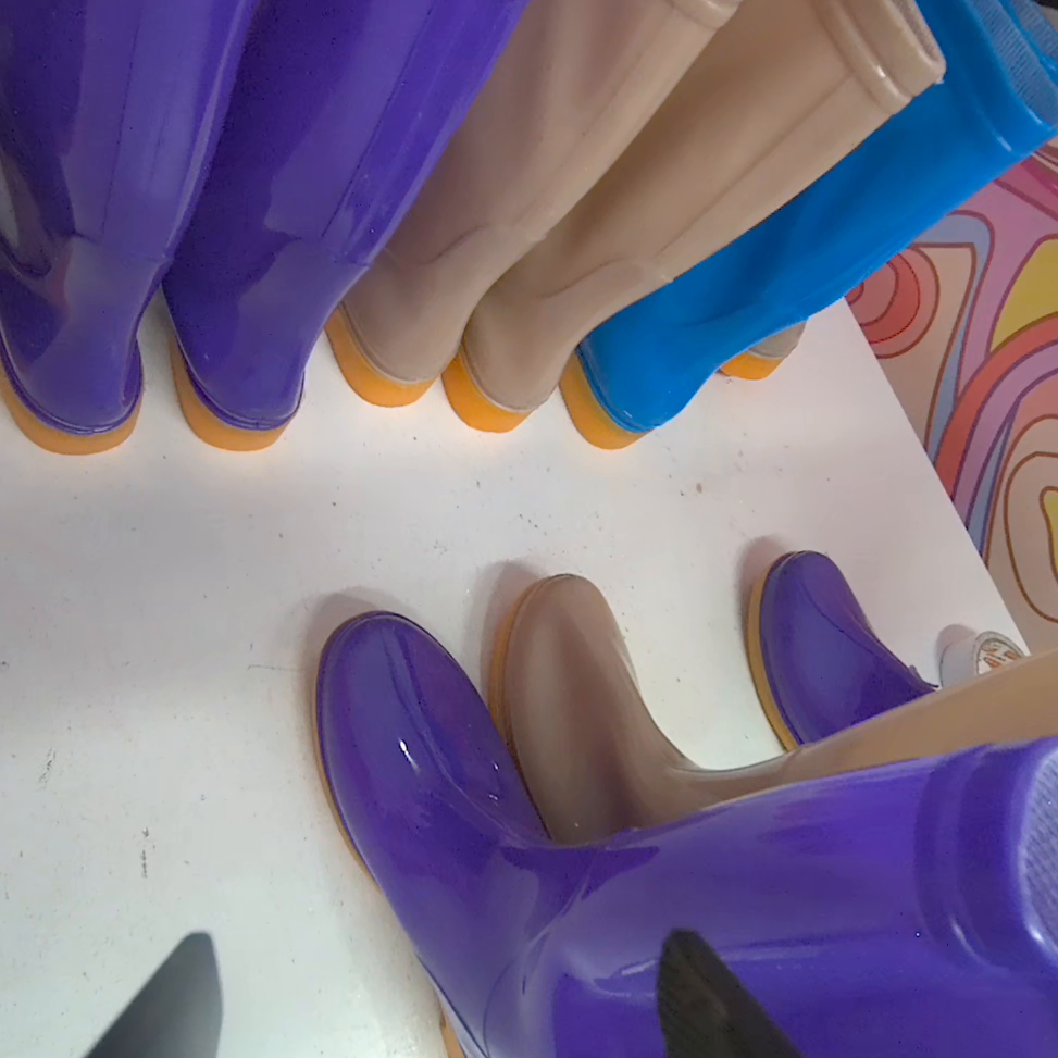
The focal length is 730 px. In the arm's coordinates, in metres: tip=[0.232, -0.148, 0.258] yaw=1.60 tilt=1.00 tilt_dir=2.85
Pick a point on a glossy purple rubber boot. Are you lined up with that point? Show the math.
Glossy purple rubber boot: at (953, 915)
Spot straight below the gripper: (172, 957)
Error right in the image ≈ 0.093 m
Error up in the image ≈ 0.007 m
Image right, in the arm's axes = (cos(yaw), sin(yaw)) = (cos(1.60), sin(1.60)) = (-0.029, 1.000)
Image up, in the arm's axes = (-sin(yaw), cos(yaw)) = (-1.000, -0.029)
Move = error right × image right + error up × image up = 0.093 × (-0.029, 1.000) + 0.007 × (-1.000, -0.029) = (-0.010, 0.093) m
Goal = tip + move = (0.232, -0.148) + (-0.010, 0.093) = (0.222, -0.055) m
Length of the move = √((-0.010)² + 0.093²) = 0.094 m
Lined up (within 0.02 m)? 0.094 ≥ 0.02, so no
